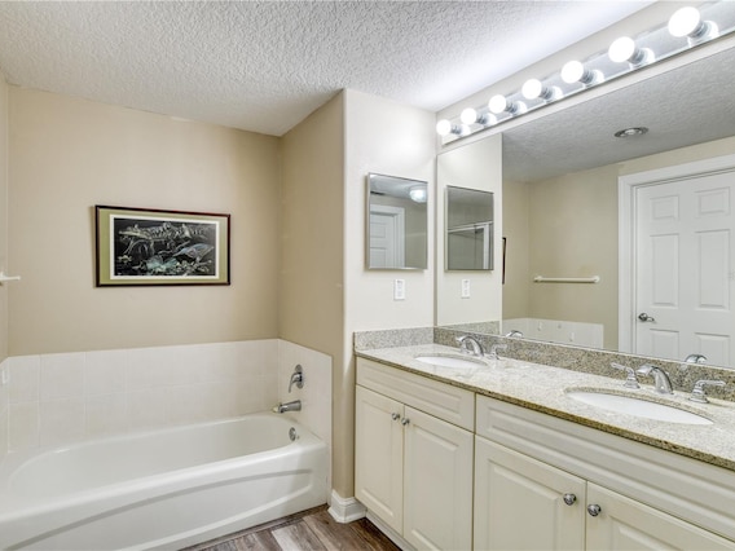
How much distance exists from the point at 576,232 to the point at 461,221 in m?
0.70

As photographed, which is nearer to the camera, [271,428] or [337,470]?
[337,470]

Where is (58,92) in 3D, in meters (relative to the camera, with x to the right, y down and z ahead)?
(-1.74, -1.03, 2.29)

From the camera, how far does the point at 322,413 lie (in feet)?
8.12

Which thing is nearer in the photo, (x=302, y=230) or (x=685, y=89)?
(x=685, y=89)

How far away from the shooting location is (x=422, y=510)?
1.83 metres

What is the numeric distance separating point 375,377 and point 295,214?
50.0 inches

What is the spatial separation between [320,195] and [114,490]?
181 cm

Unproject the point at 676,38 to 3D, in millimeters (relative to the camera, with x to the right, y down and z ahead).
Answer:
(1133, -873, 1542)

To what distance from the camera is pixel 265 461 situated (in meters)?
2.21

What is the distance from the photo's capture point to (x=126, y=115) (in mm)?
2493

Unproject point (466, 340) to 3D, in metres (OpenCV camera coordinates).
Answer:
(0.54, 0.36, 2.28)

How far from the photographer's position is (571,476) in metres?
1.28

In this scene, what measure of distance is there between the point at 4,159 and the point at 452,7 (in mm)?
2342

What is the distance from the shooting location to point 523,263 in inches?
87.5

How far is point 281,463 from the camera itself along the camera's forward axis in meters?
2.26

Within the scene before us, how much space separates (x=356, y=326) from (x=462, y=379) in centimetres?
77

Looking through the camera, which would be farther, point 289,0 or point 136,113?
point 136,113

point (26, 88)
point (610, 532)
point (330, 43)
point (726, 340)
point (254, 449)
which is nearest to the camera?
point (610, 532)

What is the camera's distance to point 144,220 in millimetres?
2526

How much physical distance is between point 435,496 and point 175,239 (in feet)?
6.92

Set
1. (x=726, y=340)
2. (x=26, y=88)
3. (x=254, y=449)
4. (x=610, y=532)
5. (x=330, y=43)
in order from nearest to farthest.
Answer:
(x=610, y=532) → (x=726, y=340) → (x=330, y=43) → (x=26, y=88) → (x=254, y=449)

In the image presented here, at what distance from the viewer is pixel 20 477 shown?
205 cm
